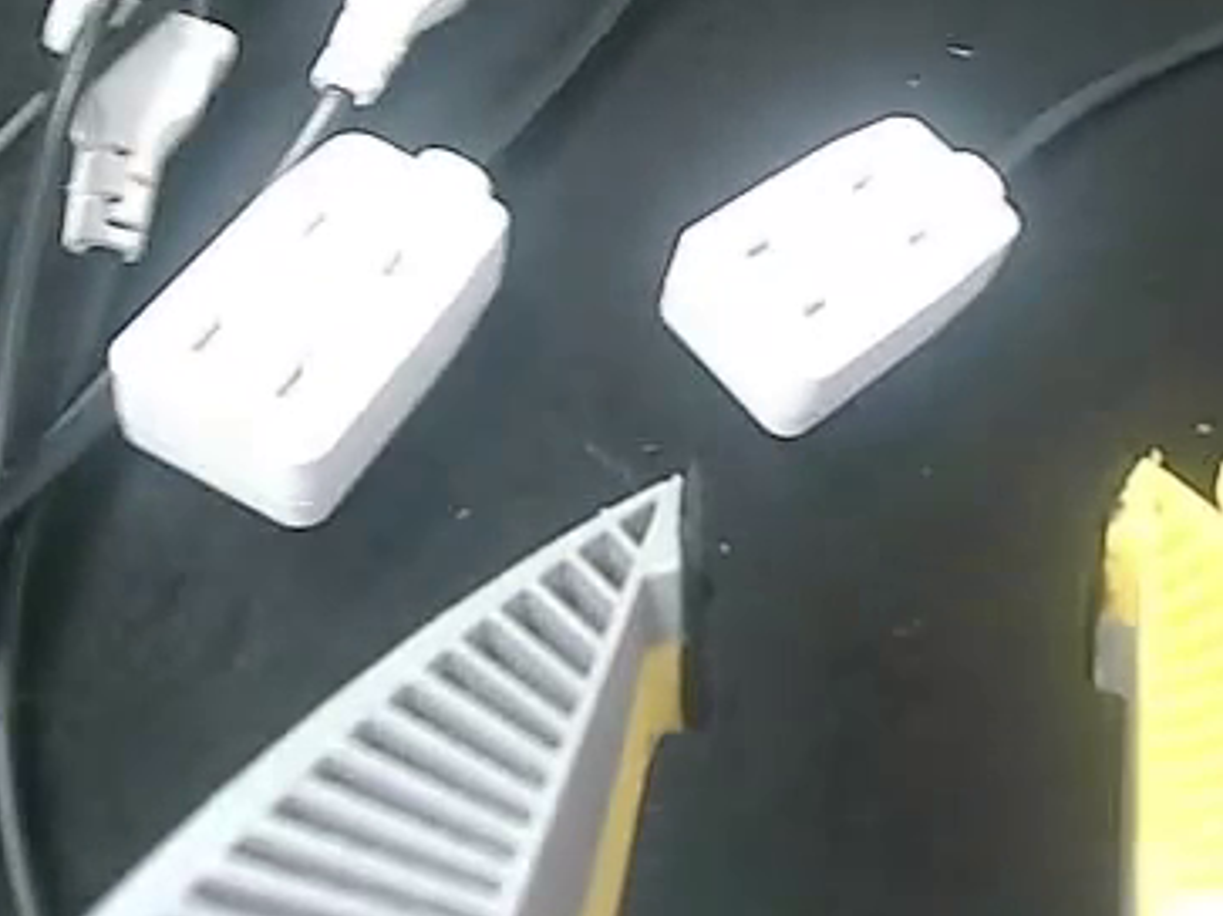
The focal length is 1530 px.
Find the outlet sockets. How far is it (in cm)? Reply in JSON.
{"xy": [840, 274], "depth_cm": 21.6}
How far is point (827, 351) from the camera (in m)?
0.209
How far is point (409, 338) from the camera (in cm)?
19.6
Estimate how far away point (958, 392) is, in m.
0.234
